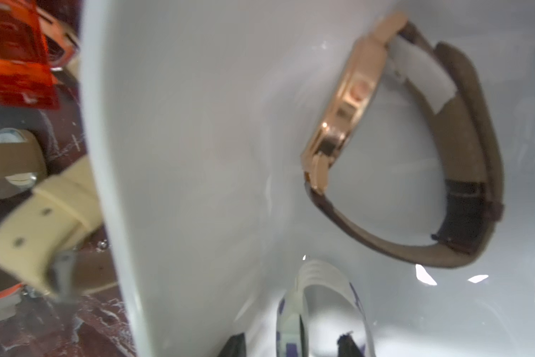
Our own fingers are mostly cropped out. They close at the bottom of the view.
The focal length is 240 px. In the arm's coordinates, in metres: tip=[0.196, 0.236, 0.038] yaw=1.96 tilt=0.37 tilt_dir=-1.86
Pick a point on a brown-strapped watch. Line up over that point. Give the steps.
Brown-strapped watch: at (438, 75)
Spot straight below the gripper: (289, 347)
Offset right in the image ≈ 0.041 m
Offset up in the image ≈ 0.089 m
Image right, in the arm's axes = (cos(yaw), sin(yaw)) = (cos(1.96), sin(1.96)) = (-0.379, 0.925)
Image up, in the arm's axes = (-sin(yaw), cos(yaw)) = (-0.925, -0.379)
Move = offset right × image right + offset up × image up = 0.041 × (-0.379, 0.925) + 0.089 × (-0.925, -0.379) = (-0.098, 0.004) m
New position = tip + move = (0.196, 0.236) + (-0.098, 0.004) = (0.098, 0.240) m
Length of the move = √((-0.098)² + 0.004²) = 0.098 m
Lined up before the move (within 0.02 m)? 0.098 ≥ 0.02, so no
